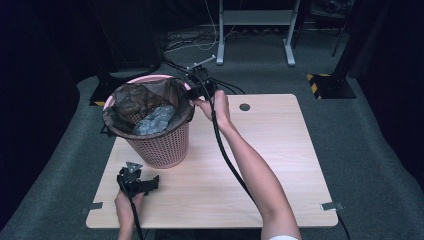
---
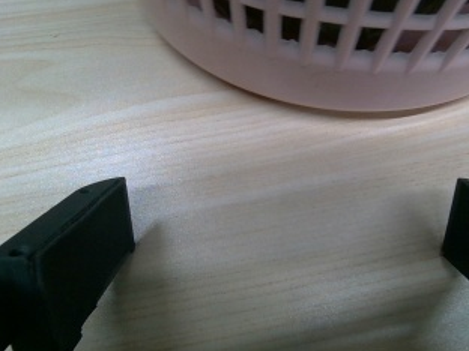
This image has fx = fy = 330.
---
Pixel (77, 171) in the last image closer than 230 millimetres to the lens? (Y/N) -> Y
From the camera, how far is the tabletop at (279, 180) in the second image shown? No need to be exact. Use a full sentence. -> The camera sees the tabletop at (279, 180) in the second image shown at a depth of 113 millimetres.
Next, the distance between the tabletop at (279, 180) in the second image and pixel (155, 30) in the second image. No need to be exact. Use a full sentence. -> The direct distance between the tabletop at (279, 180) in the second image and pixel (155, 30) in the second image works out to 91 millimetres.
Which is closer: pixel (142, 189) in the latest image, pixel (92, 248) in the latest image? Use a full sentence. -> Of the two, pixel (142, 189) in the latest image and pixel (92, 248) in the latest image, the one nearest the camera is pixel (92, 248) in the latest image.
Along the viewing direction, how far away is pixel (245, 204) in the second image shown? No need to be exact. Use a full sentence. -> The camera sees pixel (245, 204) in the second image shown at a depth of 111 millimetres.
